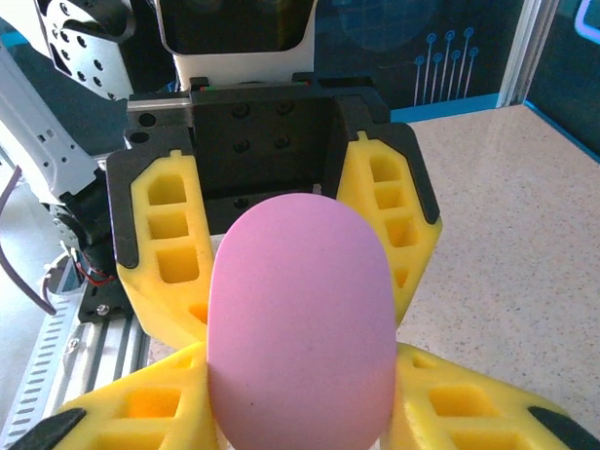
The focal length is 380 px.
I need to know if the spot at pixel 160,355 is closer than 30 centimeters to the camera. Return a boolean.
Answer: False
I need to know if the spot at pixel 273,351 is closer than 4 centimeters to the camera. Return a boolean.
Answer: False
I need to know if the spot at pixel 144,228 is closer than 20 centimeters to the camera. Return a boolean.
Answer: True
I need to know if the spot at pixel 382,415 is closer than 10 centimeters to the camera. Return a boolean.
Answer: True
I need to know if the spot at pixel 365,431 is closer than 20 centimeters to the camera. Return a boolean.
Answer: True
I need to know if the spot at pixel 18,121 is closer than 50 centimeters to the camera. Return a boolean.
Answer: True
